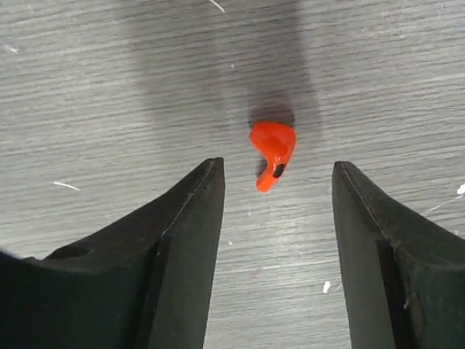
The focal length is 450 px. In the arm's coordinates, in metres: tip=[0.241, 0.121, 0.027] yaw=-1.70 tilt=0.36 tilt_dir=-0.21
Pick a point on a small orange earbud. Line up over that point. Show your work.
Small orange earbud: pixel (273, 139)
Where the gripper would land: (277, 150)
Error right in the image ~ -0.002 m
Error up in the image ~ 0.004 m
Image right, in the arm's axes = (cos(yaw), sin(yaw)) = (cos(-1.70), sin(-1.70)) = (-0.129, -0.992)
Image up, in the arm's axes = (-sin(yaw), cos(yaw)) = (0.992, -0.129)
Move = error right * image right + error up * image up = -0.002 * (-0.129, -0.992) + 0.004 * (0.992, -0.129) = (0.004, 0.001) m
Target = tip + move = (0.241, 0.121) + (0.004, 0.001) = (0.245, 0.122) m
Distance to move = sqrt(0.004**2 + 0.001**2) = 0.004 m
Already lined up (within 0.02 m)? 0.004 < 0.02, so yes
